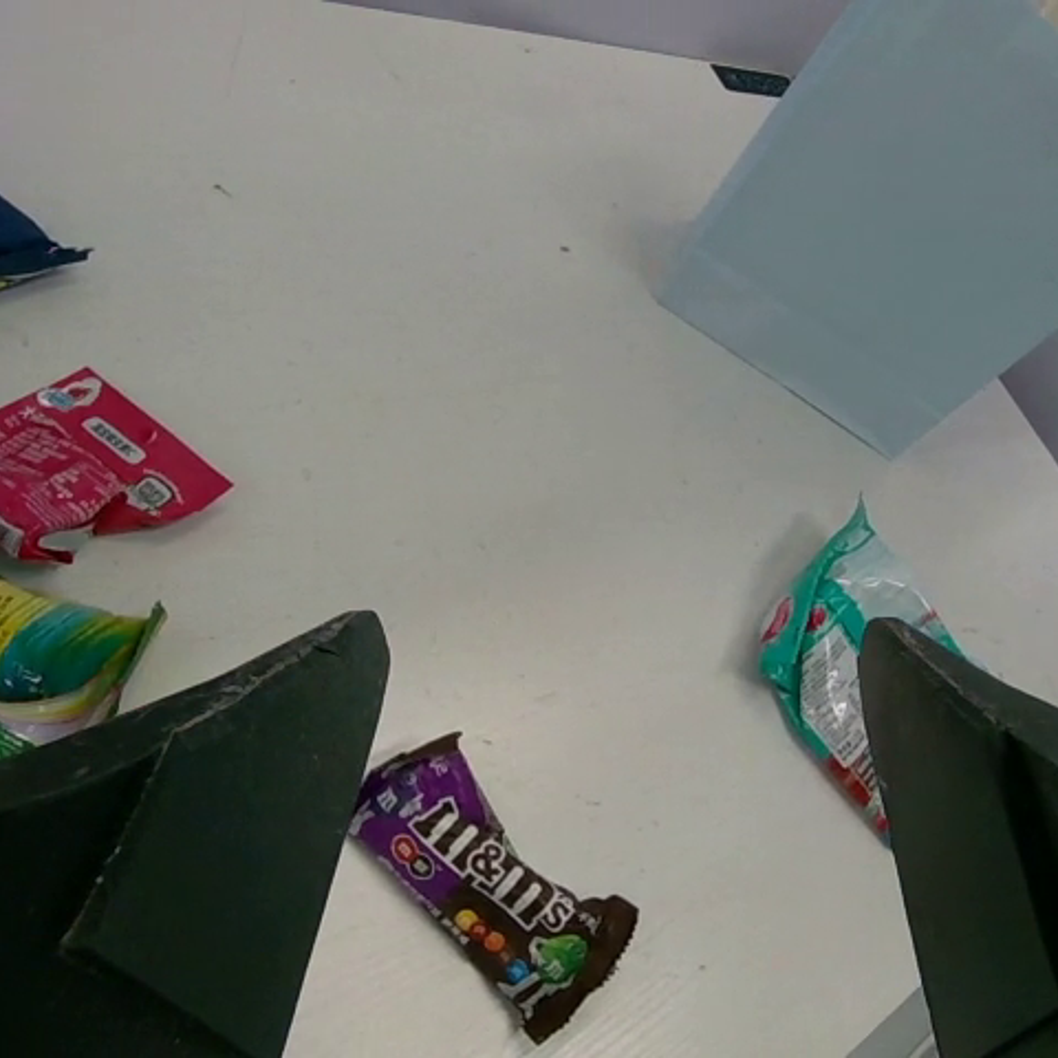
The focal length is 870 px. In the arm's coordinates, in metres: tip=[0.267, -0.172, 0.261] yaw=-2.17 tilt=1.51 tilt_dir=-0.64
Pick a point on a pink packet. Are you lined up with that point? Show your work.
Pink packet: at (71, 463)
Where the gripper would land, going straight down: (324, 906)
Offset right in the image ≈ -0.135 m
Offset up in the image ≈ 0.145 m
Image right, in the arm's axes = (cos(yaw), sin(yaw)) = (cos(-2.17), sin(-2.17)) = (-0.564, -0.826)
Image up, in the arm's axes = (-sin(yaw), cos(yaw)) = (0.826, -0.564)
Move = offset right × image right + offset up × image up = -0.135 × (-0.564, -0.826) + 0.145 × (0.826, -0.564) = (0.196, 0.030) m
Target = tip + move = (0.267, -0.172) + (0.196, 0.030) = (0.463, -0.142) m
Length of the move = √(0.196² + 0.030²) = 0.198 m
Lined up (within 0.02 m)? 0.198 ≥ 0.02, so no
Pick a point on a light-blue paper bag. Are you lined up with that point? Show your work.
Light-blue paper bag: at (970, 164)
Where the gripper would land, going straight down: (324, 906)
Offset right in the image ≈ 0.213 m
Offset up in the image ≈ 0.351 m
Image right, in the arm's axes = (cos(yaw), sin(yaw)) = (cos(-2.17), sin(-2.17)) = (-0.564, -0.826)
Image up, in the arm's axes = (-sin(yaw), cos(yaw)) = (0.826, -0.564)
Move = offset right × image right + offset up × image up = 0.213 × (-0.564, -0.826) + 0.351 × (0.826, -0.564) = (0.170, -0.374) m
Target = tip + move = (0.267, -0.172) + (0.170, -0.374) = (0.437, -0.546) m
Length of the move = √(0.170² + (-0.374)²) = 0.411 m
Lined up (within 0.02 m)? 0.411 ≥ 0.02, so no
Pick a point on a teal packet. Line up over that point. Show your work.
Teal packet: at (854, 585)
Where the gripper would land, going straight down: (324, 906)
Offset right in the image ≈ 0.240 m
Offset up in the image ≈ 0.187 m
Image right, in the arm's axes = (cos(yaw), sin(yaw)) = (cos(-2.17), sin(-2.17)) = (-0.564, -0.826)
Image up, in the arm's axes = (-sin(yaw), cos(yaw)) = (0.826, -0.564)
Move = offset right × image right + offset up × image up = 0.240 × (-0.564, -0.826) + 0.187 × (0.826, -0.564) = (0.019, -0.304) m
Target = tip + move = (0.267, -0.172) + (0.019, -0.304) = (0.286, -0.476) m
Length of the move = √(0.019² + (-0.304)²) = 0.305 m
Lined up before the move (within 0.02 m)? 0.305 ≥ 0.02, so no
